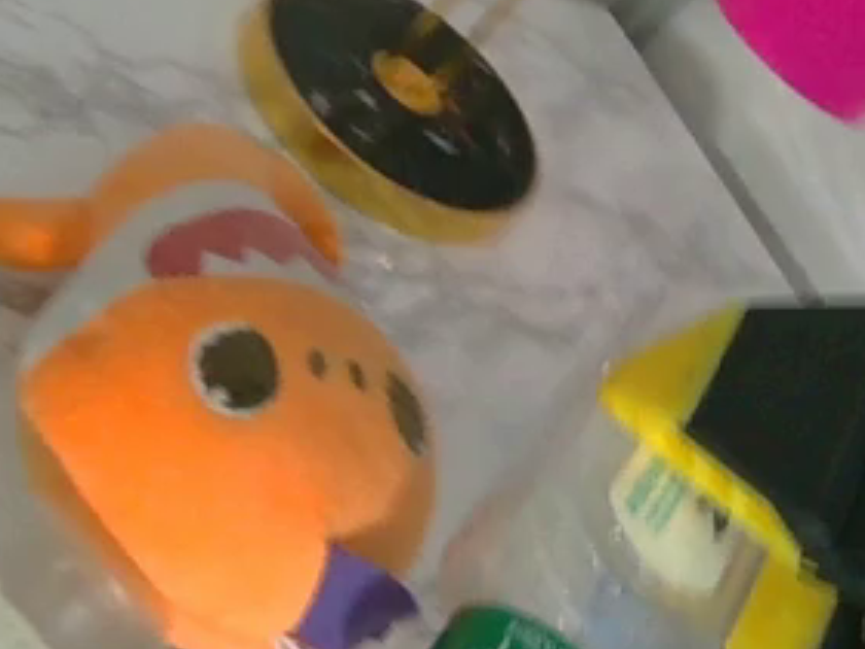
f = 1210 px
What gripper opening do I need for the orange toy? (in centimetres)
9 cm

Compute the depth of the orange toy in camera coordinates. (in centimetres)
27 cm

